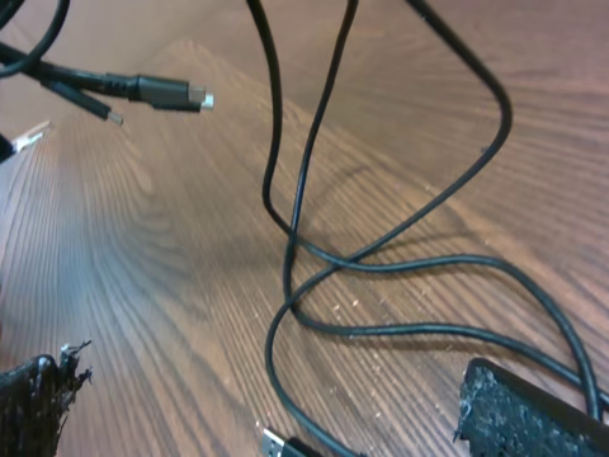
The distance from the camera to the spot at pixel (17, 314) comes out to 359 mm.
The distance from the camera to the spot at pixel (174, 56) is 680 mm.
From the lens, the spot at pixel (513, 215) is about 228 mm away.
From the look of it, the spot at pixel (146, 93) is 170 mm from the camera.
